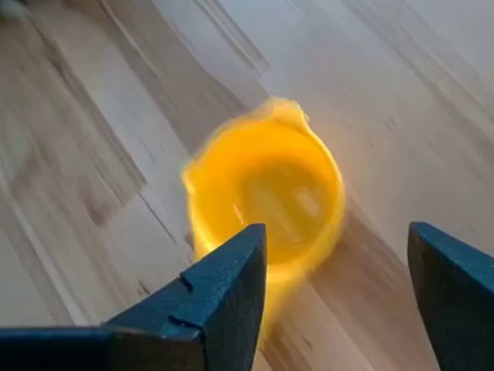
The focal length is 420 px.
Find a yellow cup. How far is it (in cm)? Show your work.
Position in the image: (261, 178)
Edge pixels: (212, 138), (313, 267)
Apparent size = sqrt((313 - 212)**2 + (267 - 138)**2) = 164 px
Real size ~ 8.0 cm
Depth = focal length * real size / apparent size = 420 * 8.0 / 164 = 20.5 cm
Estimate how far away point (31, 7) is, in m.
0.28
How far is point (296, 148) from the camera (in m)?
0.21
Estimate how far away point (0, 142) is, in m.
0.28
